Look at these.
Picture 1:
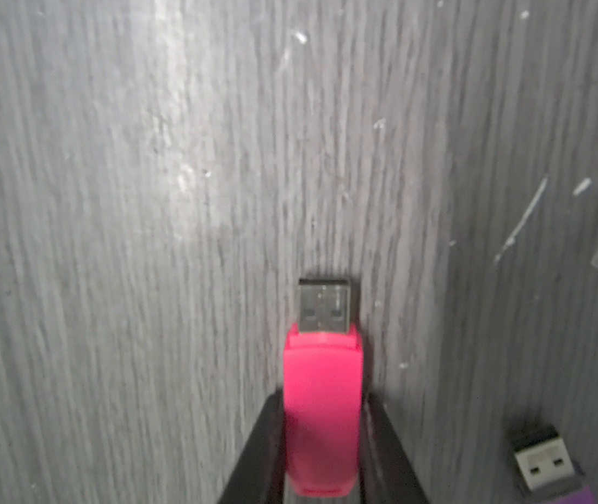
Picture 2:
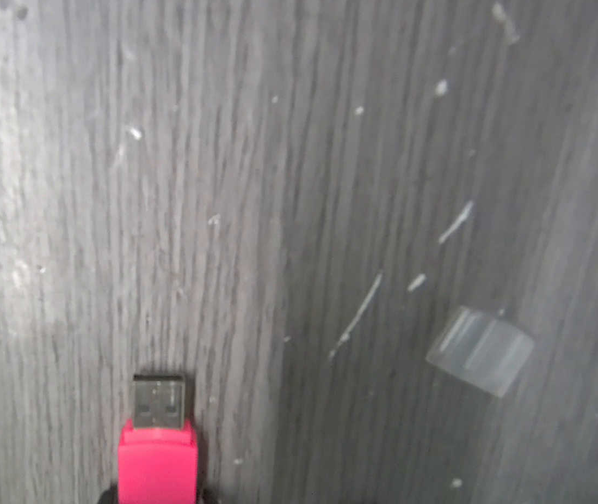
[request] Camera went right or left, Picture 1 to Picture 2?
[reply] Right.
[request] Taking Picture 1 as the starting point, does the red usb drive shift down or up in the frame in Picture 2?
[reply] Down.
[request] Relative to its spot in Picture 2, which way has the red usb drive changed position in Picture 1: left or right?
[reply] Right.
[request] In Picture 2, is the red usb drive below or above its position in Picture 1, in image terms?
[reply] Below.
